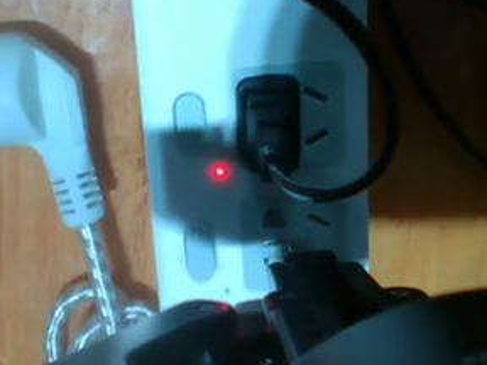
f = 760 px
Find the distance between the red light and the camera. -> approx. 23.8 centimetres
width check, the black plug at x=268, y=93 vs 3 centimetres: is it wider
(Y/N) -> N
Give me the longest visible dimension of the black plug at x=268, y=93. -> approx. 3.2 centimetres
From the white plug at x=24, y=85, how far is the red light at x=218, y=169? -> approx. 6.5 centimetres
